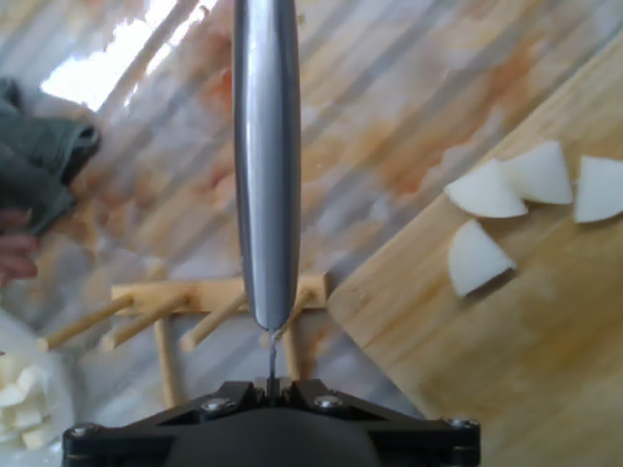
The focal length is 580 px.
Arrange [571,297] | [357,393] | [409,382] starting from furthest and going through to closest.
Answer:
[357,393], [409,382], [571,297]

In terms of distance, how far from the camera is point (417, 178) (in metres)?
0.367

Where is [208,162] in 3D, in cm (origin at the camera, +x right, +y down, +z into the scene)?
(-7.1, -4.8, 39.8)

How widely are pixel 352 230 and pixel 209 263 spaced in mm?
105

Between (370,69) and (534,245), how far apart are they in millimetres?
142

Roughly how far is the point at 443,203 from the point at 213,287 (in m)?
0.162

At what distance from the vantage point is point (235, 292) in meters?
0.394

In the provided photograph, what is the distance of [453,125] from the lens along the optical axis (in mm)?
357

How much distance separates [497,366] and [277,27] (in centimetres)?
28.0

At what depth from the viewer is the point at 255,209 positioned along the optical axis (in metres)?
0.148

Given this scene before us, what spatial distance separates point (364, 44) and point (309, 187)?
95mm

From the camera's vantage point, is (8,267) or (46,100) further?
(46,100)

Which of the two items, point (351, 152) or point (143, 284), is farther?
point (143, 284)

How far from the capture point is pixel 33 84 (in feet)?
1.375

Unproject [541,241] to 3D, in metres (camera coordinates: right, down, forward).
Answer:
(0.130, 0.005, 0.340)

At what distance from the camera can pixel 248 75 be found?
140 mm

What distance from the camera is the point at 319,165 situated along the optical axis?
0.380 metres

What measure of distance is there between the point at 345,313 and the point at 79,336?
0.213m

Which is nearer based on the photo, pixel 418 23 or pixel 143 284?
pixel 418 23

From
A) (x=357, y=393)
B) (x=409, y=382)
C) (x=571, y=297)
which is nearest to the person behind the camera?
(x=571, y=297)

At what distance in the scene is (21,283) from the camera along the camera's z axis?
0.449m

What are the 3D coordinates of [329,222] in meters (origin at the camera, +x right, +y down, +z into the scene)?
(0.011, -0.007, 0.384)

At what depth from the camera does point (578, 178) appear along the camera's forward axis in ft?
1.082
